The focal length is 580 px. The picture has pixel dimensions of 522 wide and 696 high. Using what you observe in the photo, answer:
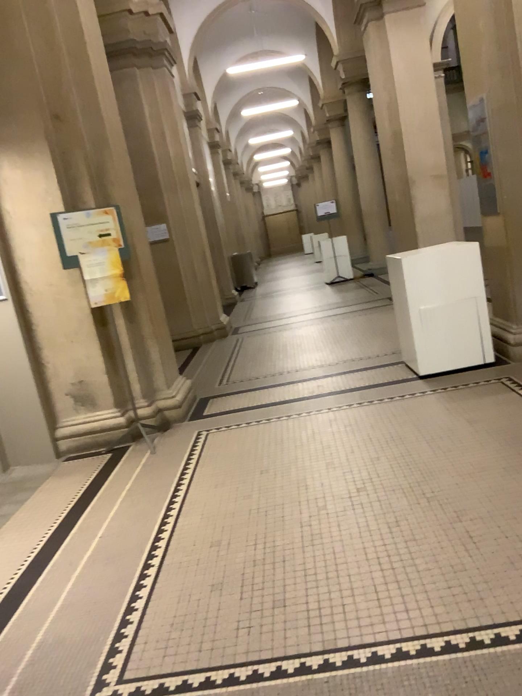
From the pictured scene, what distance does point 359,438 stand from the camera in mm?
3736

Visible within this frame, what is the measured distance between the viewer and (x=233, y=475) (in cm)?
352

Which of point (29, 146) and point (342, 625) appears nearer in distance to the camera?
point (342, 625)

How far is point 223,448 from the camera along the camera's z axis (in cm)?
401

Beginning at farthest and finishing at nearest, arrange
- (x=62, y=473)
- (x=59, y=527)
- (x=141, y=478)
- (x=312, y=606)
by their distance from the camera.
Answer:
(x=62, y=473) → (x=141, y=478) → (x=59, y=527) → (x=312, y=606)

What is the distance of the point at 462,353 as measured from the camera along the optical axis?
4.71 metres

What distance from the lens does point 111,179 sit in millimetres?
4609

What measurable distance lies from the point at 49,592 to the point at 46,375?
7.28 ft

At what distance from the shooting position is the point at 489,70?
4.47 metres

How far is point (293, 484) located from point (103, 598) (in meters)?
1.17

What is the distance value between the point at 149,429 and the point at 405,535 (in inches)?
107

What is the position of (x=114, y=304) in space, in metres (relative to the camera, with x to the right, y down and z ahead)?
(-1.18, -0.33, 4.64)

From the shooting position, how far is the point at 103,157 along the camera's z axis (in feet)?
15.0

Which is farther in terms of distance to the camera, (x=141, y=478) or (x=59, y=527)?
(x=141, y=478)

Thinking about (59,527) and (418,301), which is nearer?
(59,527)

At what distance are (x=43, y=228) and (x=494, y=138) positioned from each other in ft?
11.5

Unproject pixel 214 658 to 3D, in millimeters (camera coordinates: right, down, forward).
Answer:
(-164, 1082, 2021)

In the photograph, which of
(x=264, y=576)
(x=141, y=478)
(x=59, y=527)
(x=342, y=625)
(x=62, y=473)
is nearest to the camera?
(x=342, y=625)

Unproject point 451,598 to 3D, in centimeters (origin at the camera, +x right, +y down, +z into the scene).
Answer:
(68, 90, 208)

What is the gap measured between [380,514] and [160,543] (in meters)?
1.08

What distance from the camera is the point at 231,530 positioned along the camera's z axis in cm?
288

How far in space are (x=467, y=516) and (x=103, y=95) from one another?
3963 millimetres

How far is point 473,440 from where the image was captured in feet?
11.0
